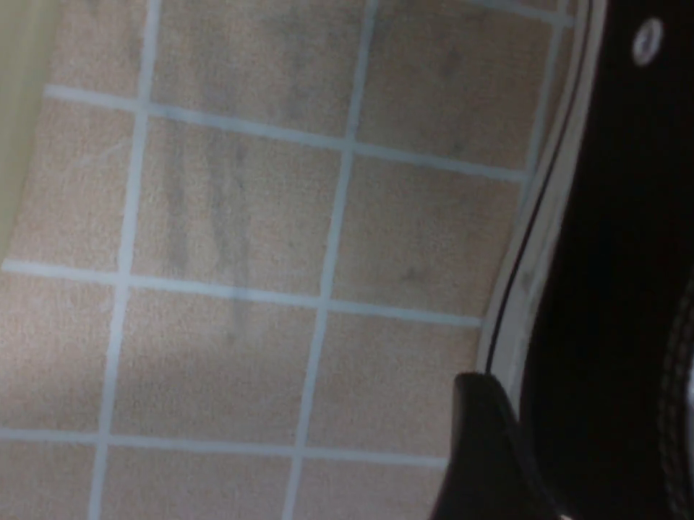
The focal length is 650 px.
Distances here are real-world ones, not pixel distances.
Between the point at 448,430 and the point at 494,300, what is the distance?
40 mm

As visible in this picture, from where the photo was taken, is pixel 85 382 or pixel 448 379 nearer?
pixel 85 382

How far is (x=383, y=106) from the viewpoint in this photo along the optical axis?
6.65 inches

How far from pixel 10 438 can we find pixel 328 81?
4.70 inches

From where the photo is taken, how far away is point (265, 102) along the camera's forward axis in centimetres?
16.2

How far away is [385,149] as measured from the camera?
171mm

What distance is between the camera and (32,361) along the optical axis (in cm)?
16.0

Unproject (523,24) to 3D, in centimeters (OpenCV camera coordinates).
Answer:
(4.6, -6.1, 17.3)

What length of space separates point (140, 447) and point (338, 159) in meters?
0.090

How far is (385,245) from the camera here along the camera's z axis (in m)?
0.175

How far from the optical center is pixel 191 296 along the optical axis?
0.166 metres

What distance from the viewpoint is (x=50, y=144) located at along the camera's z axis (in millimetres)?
153

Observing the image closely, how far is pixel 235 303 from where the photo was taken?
0.168 metres

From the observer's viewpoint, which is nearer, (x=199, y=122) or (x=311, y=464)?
(x=199, y=122)

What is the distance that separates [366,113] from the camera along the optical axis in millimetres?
168

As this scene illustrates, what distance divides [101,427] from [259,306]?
50 millimetres

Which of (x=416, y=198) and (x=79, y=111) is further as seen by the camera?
(x=416, y=198)

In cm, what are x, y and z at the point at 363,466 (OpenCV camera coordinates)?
(0.5, 5.8, 18.4)

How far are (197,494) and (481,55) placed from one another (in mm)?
138

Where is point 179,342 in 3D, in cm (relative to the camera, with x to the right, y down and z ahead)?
(-4.3, 2.1, 16.7)

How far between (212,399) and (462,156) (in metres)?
0.092
